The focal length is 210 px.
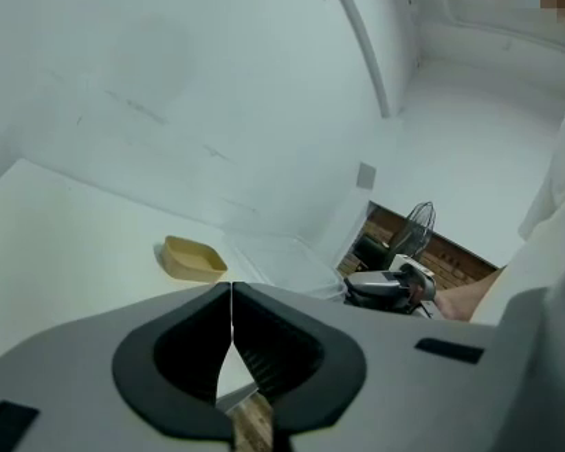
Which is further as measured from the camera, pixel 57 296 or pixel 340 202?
pixel 340 202

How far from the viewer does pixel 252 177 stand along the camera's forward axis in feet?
2.963

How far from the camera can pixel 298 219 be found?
1.372 meters

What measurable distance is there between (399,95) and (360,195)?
3.150 feet

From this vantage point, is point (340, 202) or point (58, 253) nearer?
point (58, 253)

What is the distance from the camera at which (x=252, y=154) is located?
834 millimetres

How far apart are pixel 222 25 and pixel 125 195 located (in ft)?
2.175

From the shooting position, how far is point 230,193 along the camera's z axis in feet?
2.808

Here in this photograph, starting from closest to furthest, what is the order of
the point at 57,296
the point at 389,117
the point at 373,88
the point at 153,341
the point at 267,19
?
the point at 153,341, the point at 57,296, the point at 267,19, the point at 373,88, the point at 389,117

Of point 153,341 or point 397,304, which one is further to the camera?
point 397,304

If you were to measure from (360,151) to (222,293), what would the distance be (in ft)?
5.652

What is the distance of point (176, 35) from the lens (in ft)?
1.279

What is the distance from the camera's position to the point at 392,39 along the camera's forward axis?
1.132 metres

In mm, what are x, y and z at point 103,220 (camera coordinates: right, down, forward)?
(-421, 4, 383)

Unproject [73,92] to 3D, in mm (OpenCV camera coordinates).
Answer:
(-524, -329, 286)

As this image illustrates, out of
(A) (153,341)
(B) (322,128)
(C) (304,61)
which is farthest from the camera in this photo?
(B) (322,128)

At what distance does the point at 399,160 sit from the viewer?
165.7 cm

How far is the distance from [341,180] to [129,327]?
1616 millimetres

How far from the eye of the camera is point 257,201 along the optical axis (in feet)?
3.303

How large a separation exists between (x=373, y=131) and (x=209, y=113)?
145.4 centimetres

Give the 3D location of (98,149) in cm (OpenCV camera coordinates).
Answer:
(-51.6, -20.4, 41.2)

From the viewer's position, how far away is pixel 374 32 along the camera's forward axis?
955 millimetres

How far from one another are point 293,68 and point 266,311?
97.5 cm
